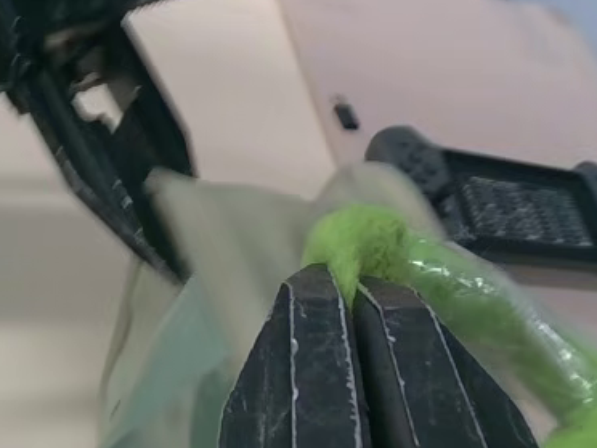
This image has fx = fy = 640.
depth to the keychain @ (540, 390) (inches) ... 4.2
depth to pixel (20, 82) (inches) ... 6.8
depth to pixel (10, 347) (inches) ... 10.5
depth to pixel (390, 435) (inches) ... 2.5
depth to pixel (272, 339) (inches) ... 2.9
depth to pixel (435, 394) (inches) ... 2.6
